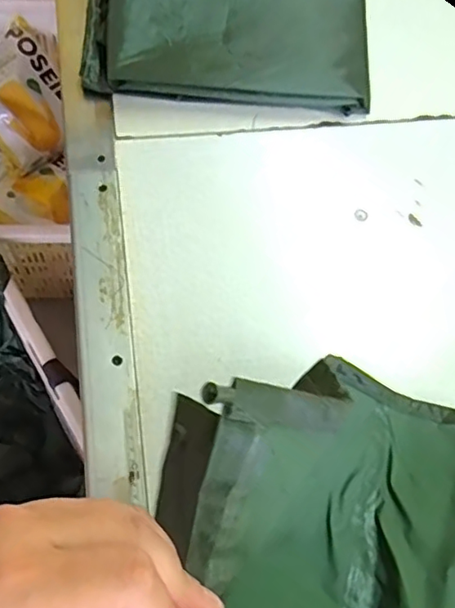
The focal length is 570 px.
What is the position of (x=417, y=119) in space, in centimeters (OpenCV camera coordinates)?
(20.5, -19.7, 66.8)

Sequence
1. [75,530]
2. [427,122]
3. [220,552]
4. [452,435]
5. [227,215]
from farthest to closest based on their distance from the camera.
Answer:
[427,122]
[227,215]
[452,435]
[220,552]
[75,530]

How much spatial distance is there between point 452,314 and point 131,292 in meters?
0.318

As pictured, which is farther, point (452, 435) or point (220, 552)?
point (452, 435)

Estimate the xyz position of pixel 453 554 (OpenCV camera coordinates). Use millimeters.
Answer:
(173, 192, 435)

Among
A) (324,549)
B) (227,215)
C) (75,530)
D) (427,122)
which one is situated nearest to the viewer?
(75,530)

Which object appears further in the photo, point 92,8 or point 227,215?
point 92,8

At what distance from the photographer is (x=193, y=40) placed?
63.1 centimetres

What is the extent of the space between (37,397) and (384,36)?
91.4cm

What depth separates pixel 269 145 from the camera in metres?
0.622

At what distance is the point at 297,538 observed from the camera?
0.455 m

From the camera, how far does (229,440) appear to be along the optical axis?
0.224 m

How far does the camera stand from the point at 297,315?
22.27 inches

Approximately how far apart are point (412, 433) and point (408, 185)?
26.4cm

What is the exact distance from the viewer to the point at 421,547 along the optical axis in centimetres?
44.7

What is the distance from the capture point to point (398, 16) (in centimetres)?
71.9

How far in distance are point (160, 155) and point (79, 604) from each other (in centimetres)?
50.6

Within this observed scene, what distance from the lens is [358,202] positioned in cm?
61.2

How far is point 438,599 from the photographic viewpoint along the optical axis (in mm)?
418

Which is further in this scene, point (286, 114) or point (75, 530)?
point (286, 114)

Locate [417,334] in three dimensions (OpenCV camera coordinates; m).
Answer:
(0.189, 0.033, 0.590)

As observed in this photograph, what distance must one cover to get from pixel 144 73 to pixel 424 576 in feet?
1.764

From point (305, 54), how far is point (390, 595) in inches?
21.18
